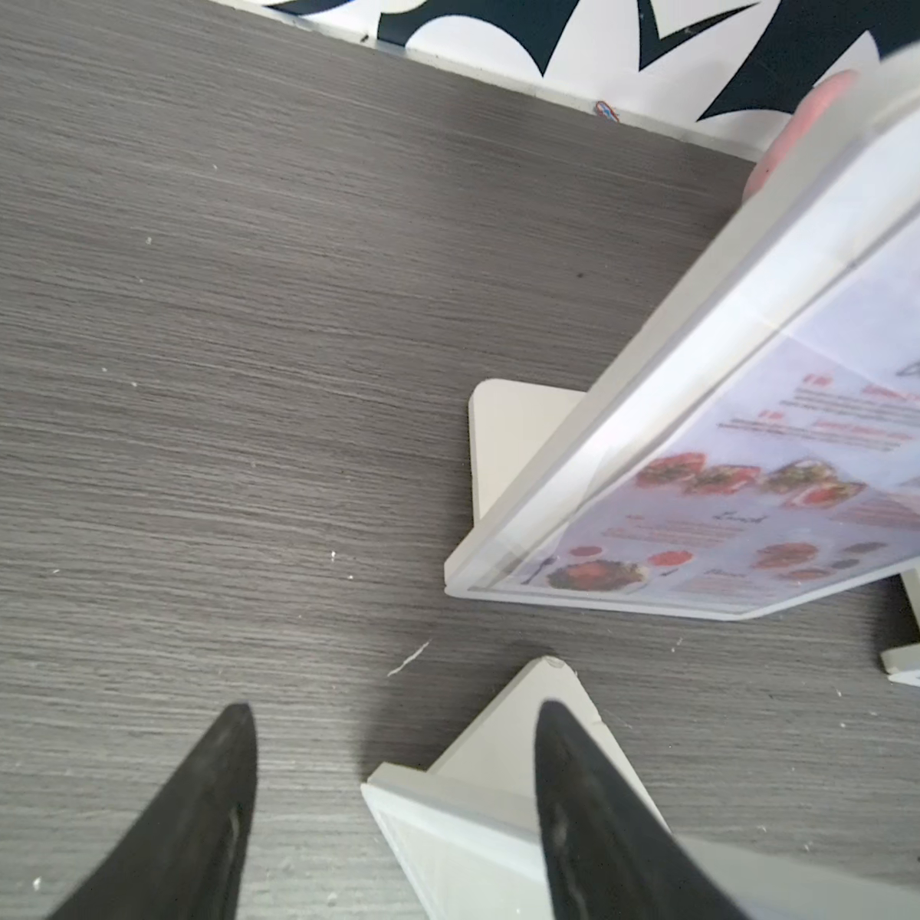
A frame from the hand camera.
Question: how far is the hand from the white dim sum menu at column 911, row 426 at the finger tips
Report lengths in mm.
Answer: The gap is 139 millimeters.

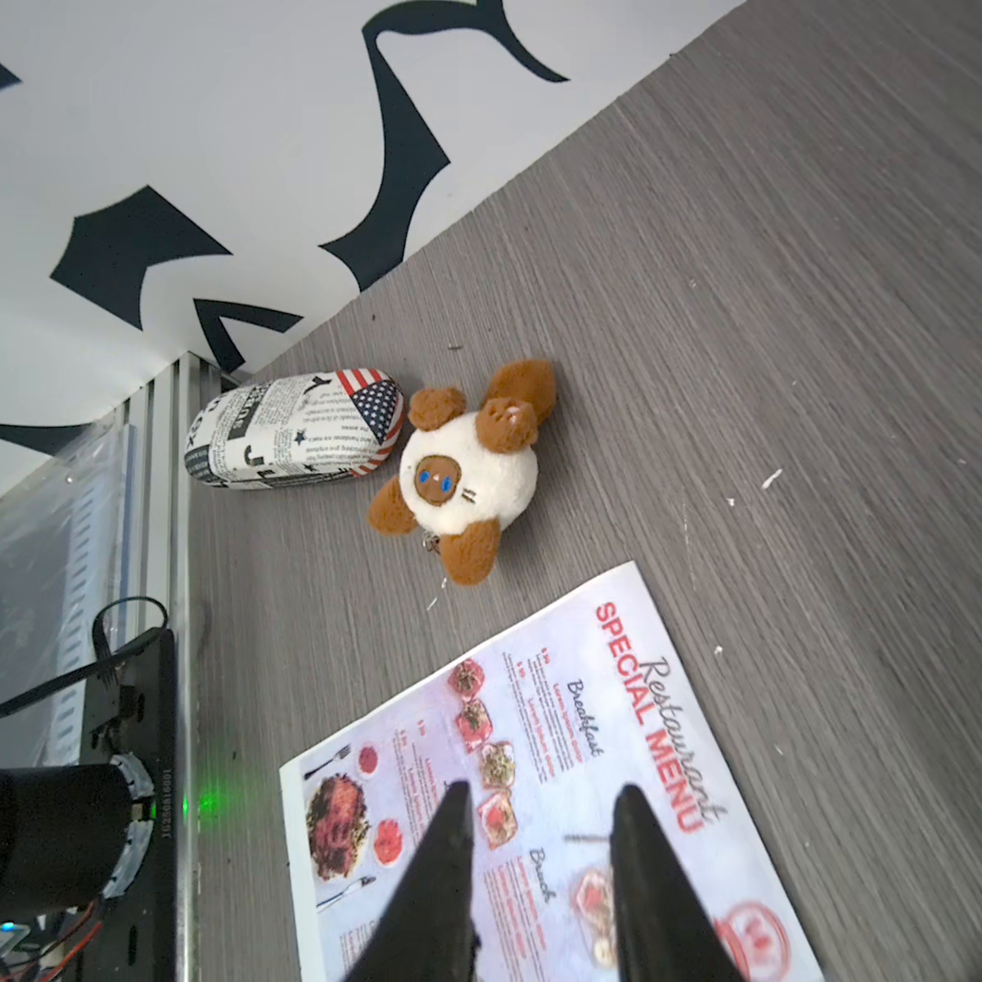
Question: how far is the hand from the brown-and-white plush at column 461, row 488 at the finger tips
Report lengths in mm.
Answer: The gap is 161 millimeters.

